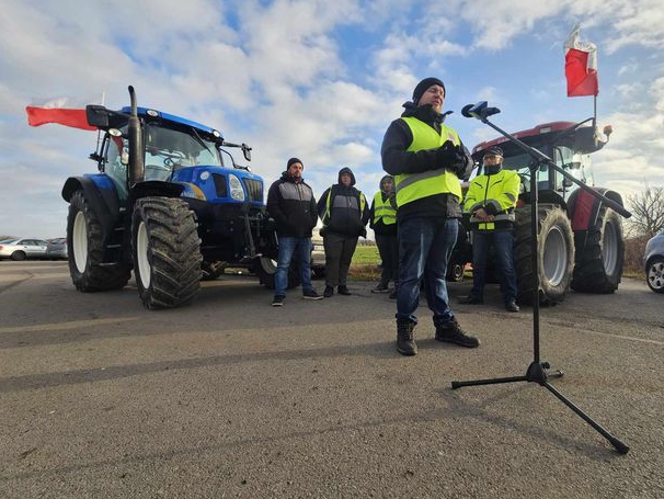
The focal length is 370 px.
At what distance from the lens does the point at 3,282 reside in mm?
8065

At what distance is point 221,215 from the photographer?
16.2 ft

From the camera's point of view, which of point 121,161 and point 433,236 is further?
point 121,161

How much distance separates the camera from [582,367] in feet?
7.82

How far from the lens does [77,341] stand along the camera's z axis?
3160 millimetres

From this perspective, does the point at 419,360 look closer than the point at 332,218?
Yes

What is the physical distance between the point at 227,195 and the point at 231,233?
19.6 inches

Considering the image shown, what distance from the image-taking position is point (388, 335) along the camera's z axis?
3.26m

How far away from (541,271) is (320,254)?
344 centimetres

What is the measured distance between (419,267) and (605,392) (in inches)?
53.2

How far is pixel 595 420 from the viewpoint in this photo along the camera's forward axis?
1.70 metres

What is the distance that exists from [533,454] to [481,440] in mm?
192

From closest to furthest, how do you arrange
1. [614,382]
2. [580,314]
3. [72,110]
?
[614,382] → [580,314] → [72,110]

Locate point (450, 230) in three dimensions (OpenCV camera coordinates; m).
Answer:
(0.95, -0.15, 2.95)

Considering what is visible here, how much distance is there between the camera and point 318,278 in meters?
7.65

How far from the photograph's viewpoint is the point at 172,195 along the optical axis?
16.4 ft

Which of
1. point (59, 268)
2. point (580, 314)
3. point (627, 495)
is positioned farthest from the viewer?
point (59, 268)

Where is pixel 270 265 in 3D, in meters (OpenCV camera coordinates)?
(-0.98, 0.26, 6.00)

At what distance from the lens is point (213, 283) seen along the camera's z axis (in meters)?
7.42

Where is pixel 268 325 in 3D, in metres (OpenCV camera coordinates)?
(-0.61, 0.73, 3.65)

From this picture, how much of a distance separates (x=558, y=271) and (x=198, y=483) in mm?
4893

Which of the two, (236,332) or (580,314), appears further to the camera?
(580,314)

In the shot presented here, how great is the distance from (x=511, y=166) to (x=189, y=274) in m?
4.92
